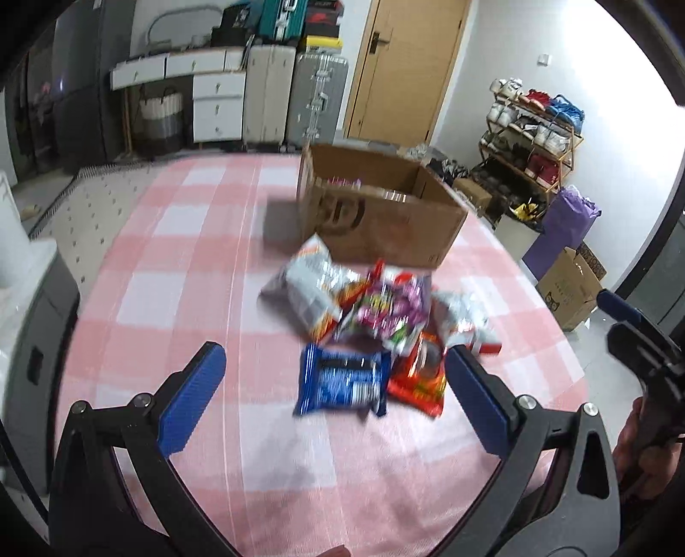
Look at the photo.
Going straight from the blue pack at (343, 386) to the box at (377, 223) covers 8.0 in.
In this image, the depth of the box at (377, 223) is roughly 13.2 in.
Measured in 3D, the distance from point (495, 75) to point (326, 274) is 128.6 in.
The distance from the camera to point (363, 469) is 7.6 in.
Between point (460, 361) and the blue pack at (343, 386), the lens is nearest to point (460, 361).
Of point (308, 495) and point (495, 75), the one in front from the camera's view is point (308, 495).
